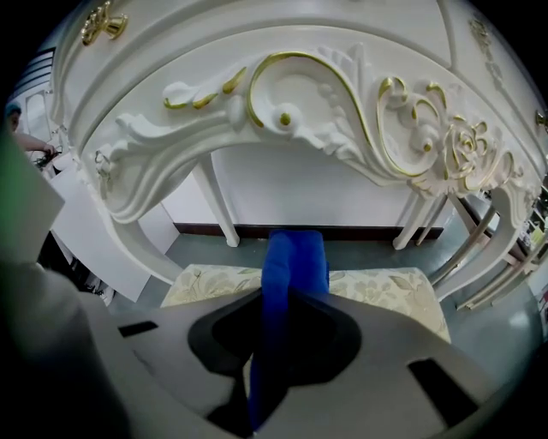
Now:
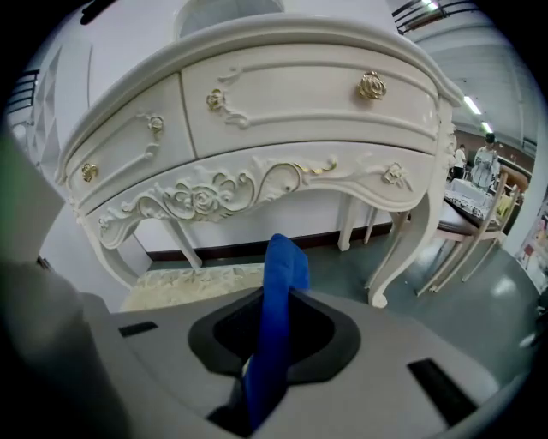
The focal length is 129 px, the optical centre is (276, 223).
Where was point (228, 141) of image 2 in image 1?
out of view
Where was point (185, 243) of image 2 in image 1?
[225, 217]
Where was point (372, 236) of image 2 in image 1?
[425, 238]
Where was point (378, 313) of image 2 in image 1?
on the gripper
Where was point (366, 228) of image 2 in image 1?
[423, 229]
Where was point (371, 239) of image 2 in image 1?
[423, 242]
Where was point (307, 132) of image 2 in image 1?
out of view
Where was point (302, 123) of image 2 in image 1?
out of view
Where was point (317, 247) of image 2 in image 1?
[371, 241]
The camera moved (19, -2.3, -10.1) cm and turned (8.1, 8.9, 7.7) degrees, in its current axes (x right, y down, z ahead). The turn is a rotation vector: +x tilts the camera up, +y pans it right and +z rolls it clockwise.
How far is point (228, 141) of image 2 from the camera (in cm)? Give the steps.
Same point in image 1: out of view, so can't triangulate
Depth ≈ 12.8 cm
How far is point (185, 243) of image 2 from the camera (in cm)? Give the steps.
Same point in image 1: (225, 217)
Lens distortion: too large to triangulate
Depth ≈ 62.5 cm
